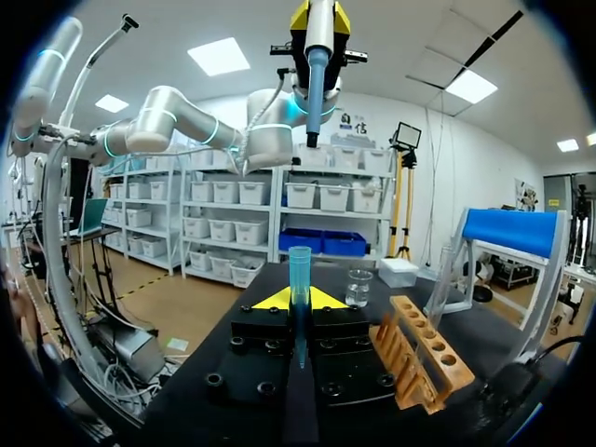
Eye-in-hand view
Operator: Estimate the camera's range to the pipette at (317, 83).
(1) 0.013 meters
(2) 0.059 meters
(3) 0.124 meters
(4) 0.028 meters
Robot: 3
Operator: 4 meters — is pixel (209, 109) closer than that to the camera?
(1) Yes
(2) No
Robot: 1
